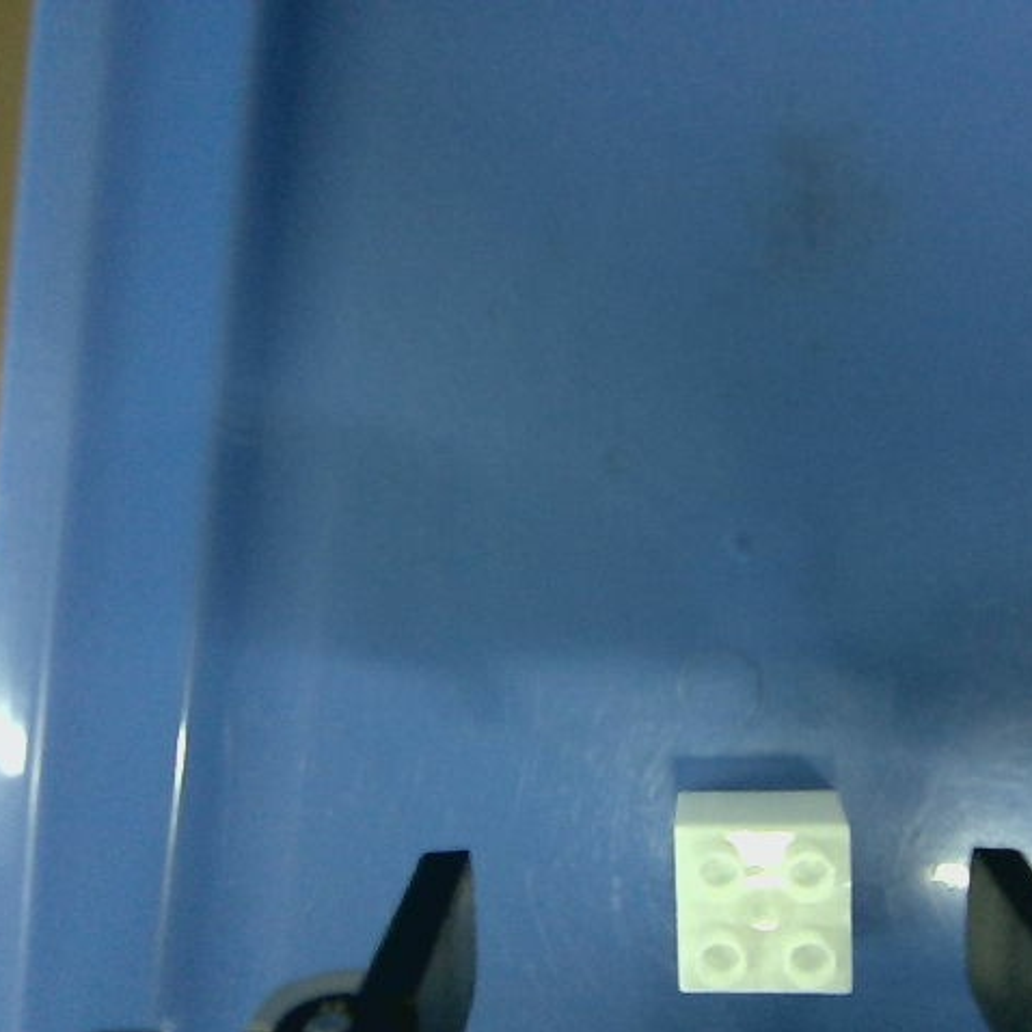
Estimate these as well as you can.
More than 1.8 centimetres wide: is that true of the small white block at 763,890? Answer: yes
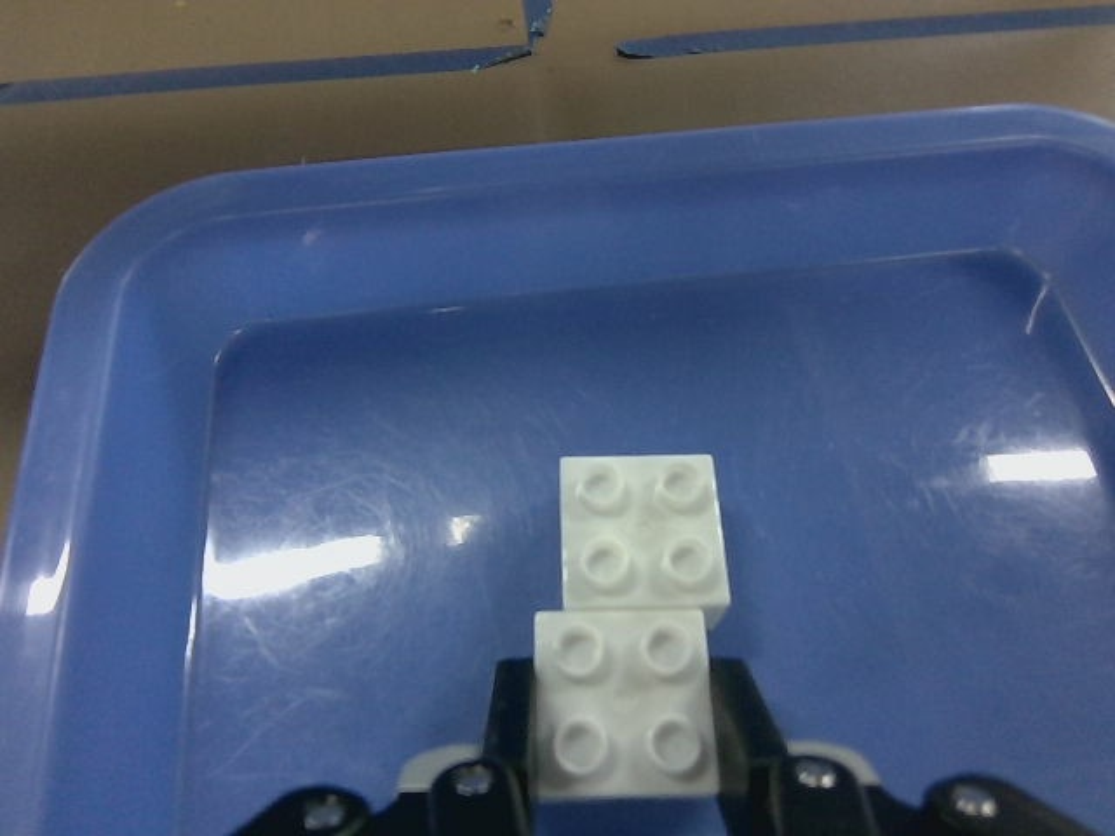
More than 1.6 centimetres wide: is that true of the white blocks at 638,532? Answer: yes
